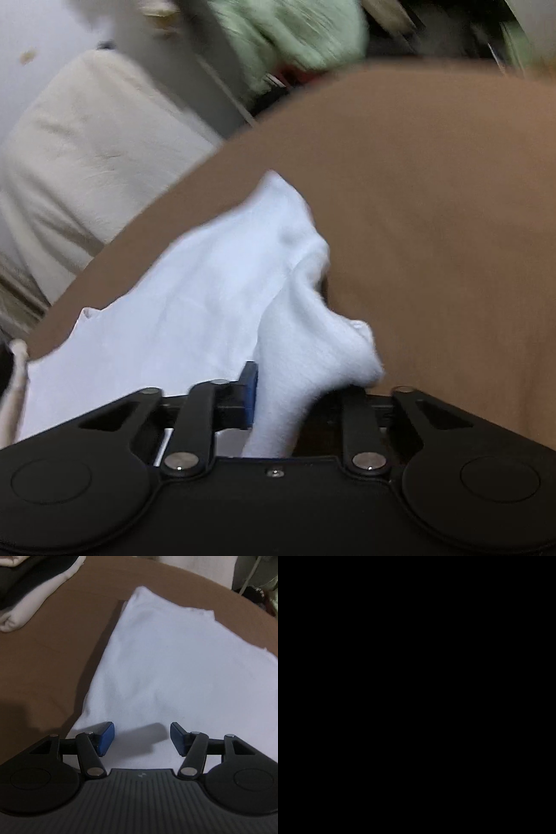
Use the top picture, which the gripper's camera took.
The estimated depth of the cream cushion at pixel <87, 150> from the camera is seventy-six centimetres.
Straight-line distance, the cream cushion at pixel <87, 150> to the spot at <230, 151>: fifty-two centimetres.
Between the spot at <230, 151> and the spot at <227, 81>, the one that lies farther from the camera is the spot at <227, 81>.
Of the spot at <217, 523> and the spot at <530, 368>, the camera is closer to the spot at <217, 523>.
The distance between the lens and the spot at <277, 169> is thirty-six centimetres.
